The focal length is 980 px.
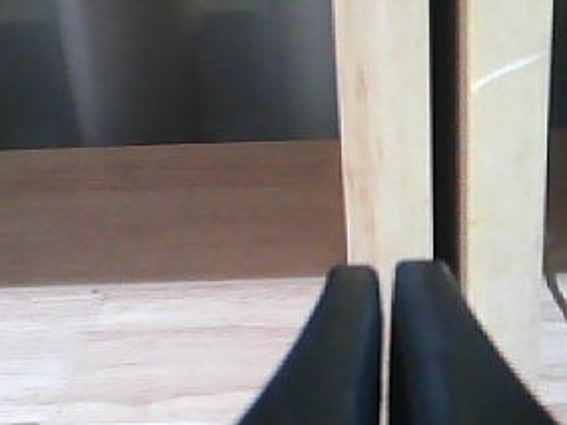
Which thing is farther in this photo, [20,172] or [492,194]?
[20,172]

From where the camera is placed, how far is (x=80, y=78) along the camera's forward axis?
0.576 m

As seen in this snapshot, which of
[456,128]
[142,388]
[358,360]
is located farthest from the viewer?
[142,388]

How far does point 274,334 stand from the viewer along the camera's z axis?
38.1 centimetres

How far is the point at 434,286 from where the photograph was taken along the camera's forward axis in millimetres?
121

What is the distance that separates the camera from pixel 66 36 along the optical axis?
1.852 feet

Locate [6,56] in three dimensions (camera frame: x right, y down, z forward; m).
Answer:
(-0.154, -0.088, 0.568)

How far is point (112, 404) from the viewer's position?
0.377 meters

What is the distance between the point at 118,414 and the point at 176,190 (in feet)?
0.482

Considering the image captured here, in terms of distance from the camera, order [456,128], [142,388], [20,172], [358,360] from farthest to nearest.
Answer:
[20,172]
[142,388]
[456,128]
[358,360]

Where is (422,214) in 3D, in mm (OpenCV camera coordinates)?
(29, 1, 209)

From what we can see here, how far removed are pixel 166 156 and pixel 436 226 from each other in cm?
32.5

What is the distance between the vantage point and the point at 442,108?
0.199 meters

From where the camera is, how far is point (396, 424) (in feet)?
0.361

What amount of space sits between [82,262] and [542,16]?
12.20 inches

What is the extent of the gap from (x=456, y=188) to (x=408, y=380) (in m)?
0.104

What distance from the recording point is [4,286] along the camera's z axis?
1.468 feet

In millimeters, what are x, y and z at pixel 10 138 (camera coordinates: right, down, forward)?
(-158, -44, 601)

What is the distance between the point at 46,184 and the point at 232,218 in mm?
114

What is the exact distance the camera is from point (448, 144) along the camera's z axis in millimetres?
201

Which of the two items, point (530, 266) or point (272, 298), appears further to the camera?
point (272, 298)

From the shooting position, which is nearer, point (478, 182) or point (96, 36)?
point (478, 182)
